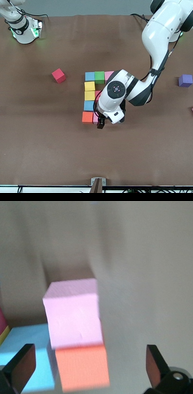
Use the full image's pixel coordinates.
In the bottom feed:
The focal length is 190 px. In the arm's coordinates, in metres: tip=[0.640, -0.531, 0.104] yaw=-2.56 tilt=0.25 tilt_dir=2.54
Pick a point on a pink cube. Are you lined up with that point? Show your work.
Pink cube: at (73, 311)
Going straight down, the gripper lands at: (89, 332)
Error right in the picture ~ -0.015 m
Error up in the picture ~ 0.025 m
Picture right, in the arm's axes = (cos(yaw), sin(yaw)) = (cos(-2.56), sin(-2.56)) = (-0.836, -0.549)
Picture up, in the arm's axes = (-sin(yaw), cos(yaw)) = (0.549, -0.836)
Move = error right * picture right + error up * picture up = -0.015 * (-0.836, -0.549) + 0.025 * (0.549, -0.836) = (0.026, -0.013) m
New position = tip + move = (0.640, -0.531) + (0.026, -0.013) = (0.666, -0.544) m
Length of the move = sqrt(0.026**2 + (-0.013)**2) = 0.029 m
Lined up (within 0.02 m)? 0.029 >= 0.02, so no
